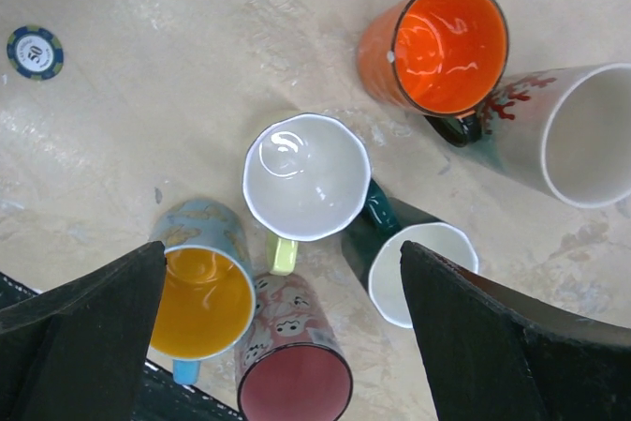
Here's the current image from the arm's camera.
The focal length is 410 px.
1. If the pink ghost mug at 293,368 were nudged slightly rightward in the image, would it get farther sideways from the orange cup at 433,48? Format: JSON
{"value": "no"}
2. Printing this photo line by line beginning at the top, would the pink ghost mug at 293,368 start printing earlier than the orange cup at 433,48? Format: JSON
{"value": "no"}
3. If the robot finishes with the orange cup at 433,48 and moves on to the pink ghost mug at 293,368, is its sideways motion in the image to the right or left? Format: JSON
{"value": "left"}
